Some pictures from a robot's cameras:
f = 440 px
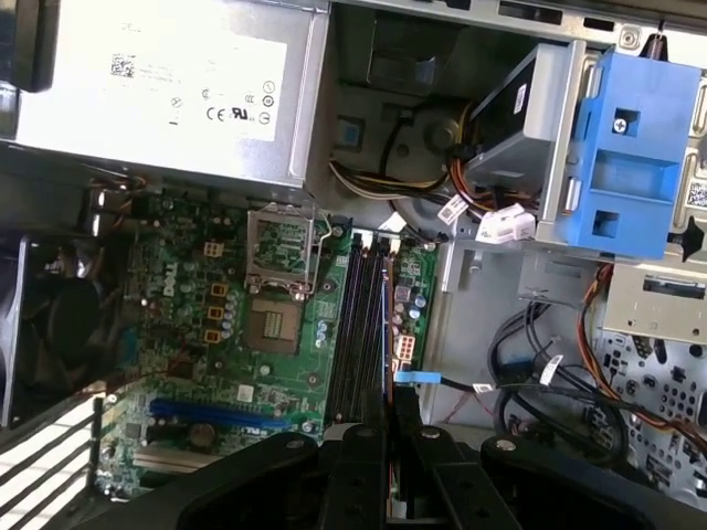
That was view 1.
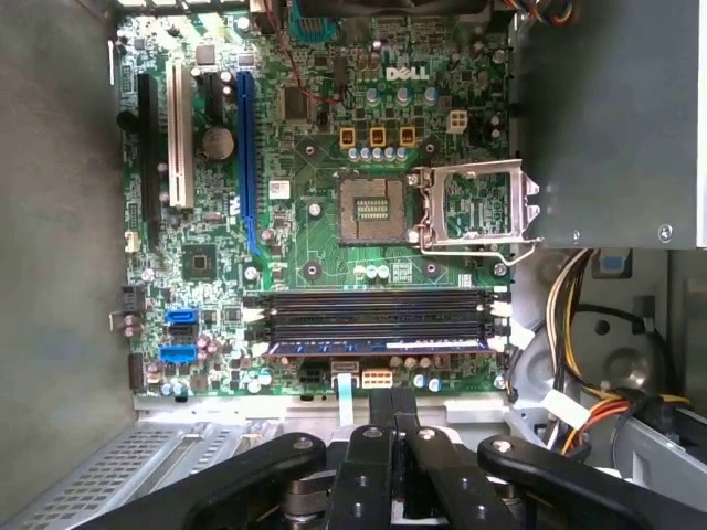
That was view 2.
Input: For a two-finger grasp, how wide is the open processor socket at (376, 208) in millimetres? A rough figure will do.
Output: 41
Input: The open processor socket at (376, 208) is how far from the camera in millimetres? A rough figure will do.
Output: 274
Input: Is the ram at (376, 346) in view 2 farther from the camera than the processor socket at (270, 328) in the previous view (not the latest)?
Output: no
